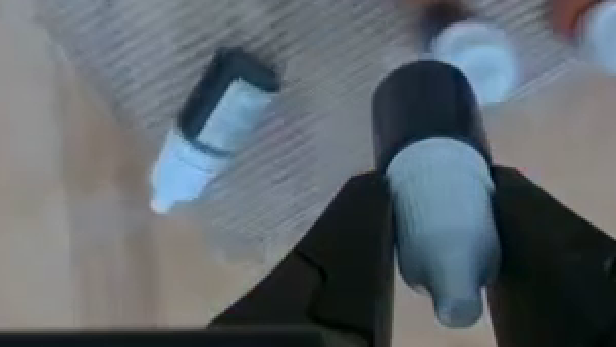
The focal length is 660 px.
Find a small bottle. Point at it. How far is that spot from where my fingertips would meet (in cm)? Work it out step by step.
Where the fingertips would meet: pixel (434, 194), depth ≈ 10.9 cm
Small bottle: pixel (235, 88), depth ≈ 17.0 cm
Ahead = object depth − fingertip depth = 17.0 − 10.9 = 6.1 cm
Right of the fingertips ≈ -4.5 cm
Down from the fingertips ≈ -1.7 cm
Distance = √(ahead² + right² + down²) = √(6.1² + (-4.5)² + (-1.7)²) = 7.8 cm
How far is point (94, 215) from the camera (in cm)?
19.3
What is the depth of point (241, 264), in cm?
20.2
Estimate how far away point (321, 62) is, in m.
0.185
